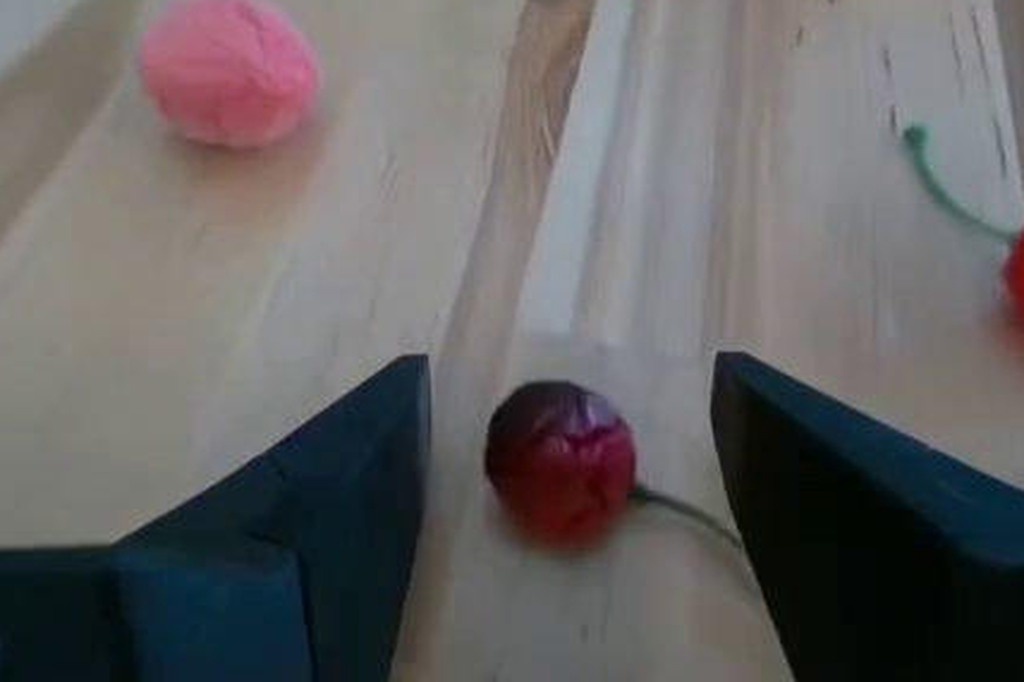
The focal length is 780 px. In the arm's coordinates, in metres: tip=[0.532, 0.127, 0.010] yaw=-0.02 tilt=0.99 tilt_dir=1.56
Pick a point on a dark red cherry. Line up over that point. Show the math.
Dark red cherry: pixel (561, 460)
Spot straight below the gripper: (578, 383)
Gap right in the picture ≈ -0.003 m
Gap up in the picture ≈ -0.011 m
Picture right, in the arm's axes = (cos(yaw), sin(yaw)) = (cos(-0.02), sin(-0.02)) = (1.000, -0.020)
Picture up, in the arm's axes = (-sin(yaw), cos(yaw)) = (0.020, 1.000)
Move = gap right * picture right + gap up * picture up = -0.003 * (1.000, -0.020) + (-0.011) * (0.020, 1.000) = (-0.003, -0.011) m
Target = tip + move = (0.532, 0.127) + (-0.003, -0.011) = (0.529, 0.116) m
Length of the move = sqrt((-0.003)^2 + (-0.011)^2) = 0.011 m
Lined up already (within 0.02 m)? 0.011 < 0.02, so yes
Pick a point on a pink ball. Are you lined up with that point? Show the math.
Pink ball: pixel (226, 68)
Spot straight below the gripper: (578, 383)
Gap right in the picture ≈ -0.058 m
Gap up in the picture ≈ 0.054 m
Picture right, in the arm's axes = (cos(yaw), sin(yaw)) = (cos(-0.02), sin(-0.02)) = (1.000, -0.020)
Picture up, in the arm's axes = (-sin(yaw), cos(yaw)) = (0.020, 1.000)
Move = gap right * picture right + gap up * picture up = -0.058 * (1.000, -0.020) + 0.054 * (0.020, 1.000) = (-0.057, 0.055) m
Target = tip + move = (0.532, 0.127) + (-0.057, 0.055) = (0.475, 0.182) m
Length of the move = sqrt((-0.057)^2 + 0.055^2) = 0.079 m
Lined up (within 0.02 m)? 0.079 >= 0.02, so no
